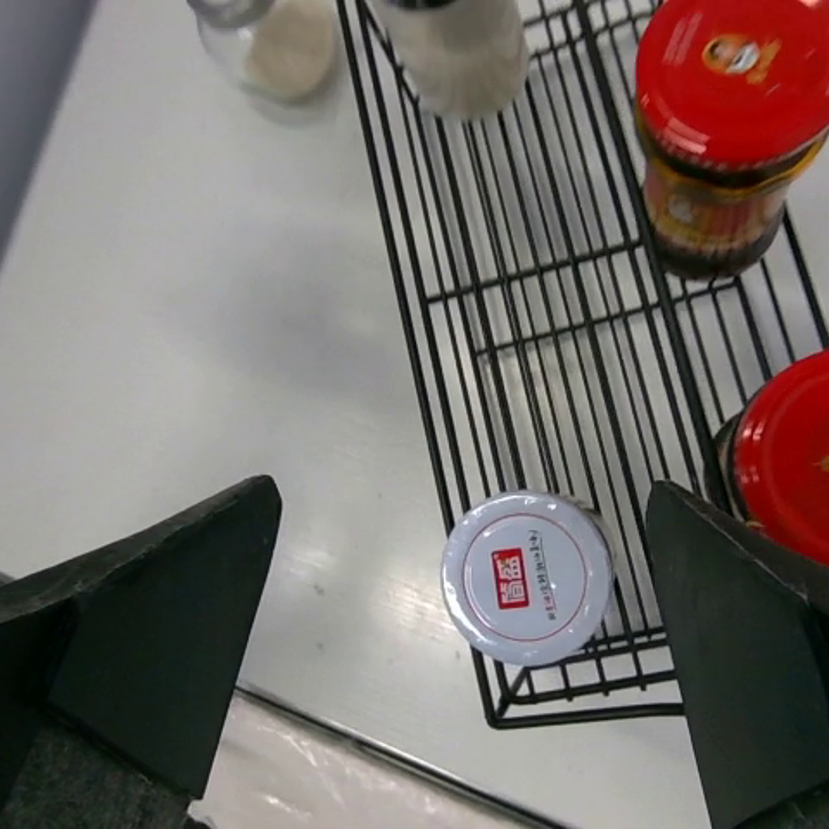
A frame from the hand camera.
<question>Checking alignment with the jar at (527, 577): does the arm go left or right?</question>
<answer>Right</answer>
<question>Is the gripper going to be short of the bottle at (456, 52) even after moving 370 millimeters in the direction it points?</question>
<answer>No</answer>
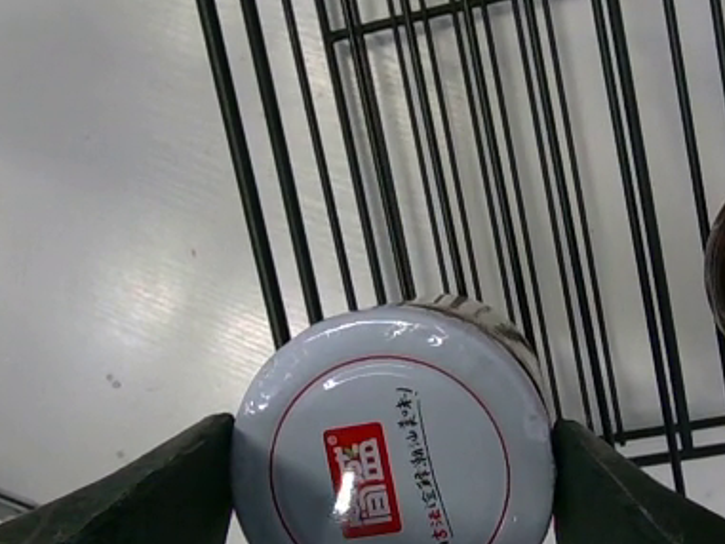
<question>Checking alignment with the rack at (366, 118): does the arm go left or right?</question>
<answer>Left</answer>
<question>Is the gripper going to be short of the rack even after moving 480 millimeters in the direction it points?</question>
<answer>No</answer>
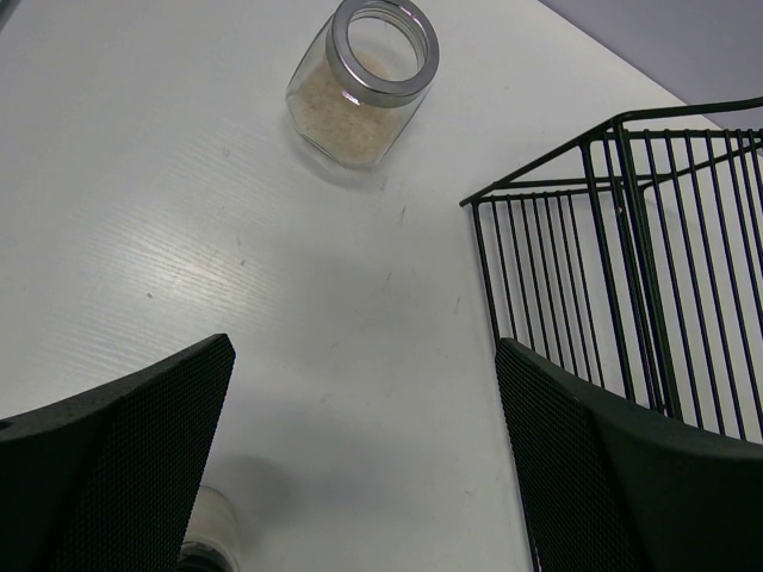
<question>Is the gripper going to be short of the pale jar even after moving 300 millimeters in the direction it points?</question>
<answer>No</answer>
